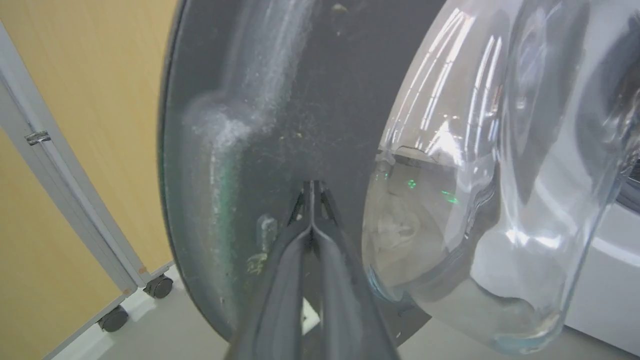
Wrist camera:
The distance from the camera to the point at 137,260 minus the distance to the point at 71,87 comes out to 18.0 cm.
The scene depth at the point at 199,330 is 61.4 cm.
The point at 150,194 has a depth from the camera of 62.9 cm.
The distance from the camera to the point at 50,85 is 43.5 cm.
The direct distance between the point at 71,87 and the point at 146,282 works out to 52.3 cm.
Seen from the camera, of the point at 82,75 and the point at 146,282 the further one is the point at 146,282.
